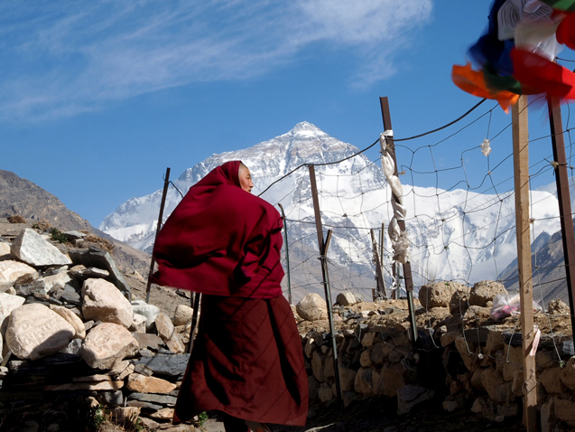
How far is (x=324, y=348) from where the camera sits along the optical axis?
6705 millimetres

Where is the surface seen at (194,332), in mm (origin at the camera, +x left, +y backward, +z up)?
(1037, -6896, -1294)

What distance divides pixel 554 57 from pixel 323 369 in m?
4.29

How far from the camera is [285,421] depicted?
377cm

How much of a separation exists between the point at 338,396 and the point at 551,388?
237cm

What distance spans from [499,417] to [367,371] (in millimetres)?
1714

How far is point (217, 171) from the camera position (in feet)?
14.0

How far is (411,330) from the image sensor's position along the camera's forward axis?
531 centimetres

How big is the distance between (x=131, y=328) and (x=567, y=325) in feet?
13.4

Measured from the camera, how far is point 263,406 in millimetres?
3745

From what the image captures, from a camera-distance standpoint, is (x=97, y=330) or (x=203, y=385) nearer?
(x=203, y=385)

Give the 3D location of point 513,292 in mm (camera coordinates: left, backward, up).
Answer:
(-1996, -5455, -675)

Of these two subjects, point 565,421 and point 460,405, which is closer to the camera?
point 565,421

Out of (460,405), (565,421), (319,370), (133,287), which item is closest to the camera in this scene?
(565,421)

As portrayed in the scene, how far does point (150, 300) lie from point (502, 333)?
23.6 ft

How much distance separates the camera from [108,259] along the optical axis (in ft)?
23.1

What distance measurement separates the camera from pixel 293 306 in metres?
9.30

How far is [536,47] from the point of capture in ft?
10.3

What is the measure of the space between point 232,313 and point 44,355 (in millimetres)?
2470

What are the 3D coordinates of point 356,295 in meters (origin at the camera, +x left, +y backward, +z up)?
(-1.14, -10.24, -1.31)

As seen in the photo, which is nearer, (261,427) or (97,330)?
(261,427)

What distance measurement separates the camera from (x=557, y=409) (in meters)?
3.75

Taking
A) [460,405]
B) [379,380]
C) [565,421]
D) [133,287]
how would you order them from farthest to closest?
[133,287] > [379,380] > [460,405] > [565,421]
